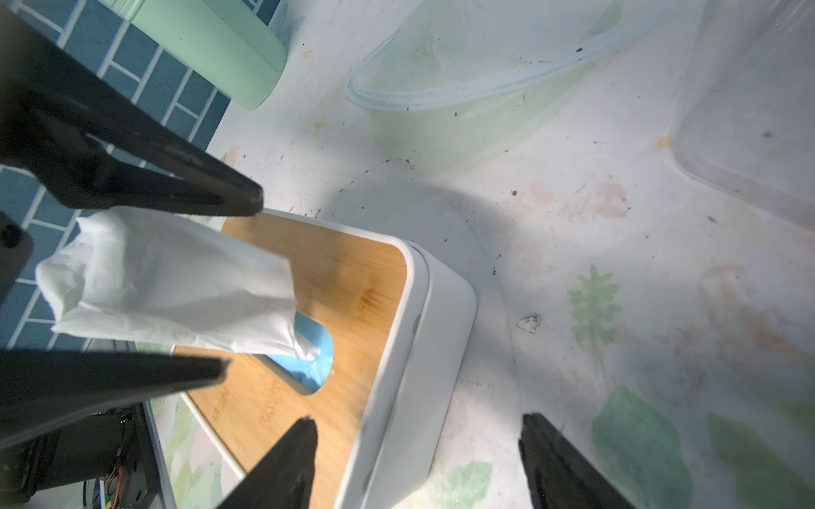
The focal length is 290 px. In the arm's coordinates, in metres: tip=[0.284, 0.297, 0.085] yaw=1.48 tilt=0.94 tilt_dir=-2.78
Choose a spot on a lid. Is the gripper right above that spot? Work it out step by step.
Lid: pixel (353, 272)
Going straight down, the gripper lands at: (482, 409)
Offset right in the picture ≈ -0.030 m
Offset up in the picture ≈ 0.054 m
Picture right, in the arm's axes = (cos(yaw), sin(yaw)) = (cos(1.48), sin(1.48)) = (0.091, 0.996)
Picture up, in the arm's axes = (-sin(yaw), cos(yaw)) = (-0.996, 0.091)
Move = offset right · picture right + offset up · picture up = -0.030 · (0.091, 0.996) + 0.054 · (-0.996, 0.091) = (-0.057, -0.025) m
Goal = tip + move = (0.284, 0.297) + (-0.057, -0.025) = (0.227, 0.272) m
Length of the move = √((-0.057)² + (-0.025)²) = 0.062 m
Lined up (within 0.02 m)? 0.062 ≥ 0.02, so no
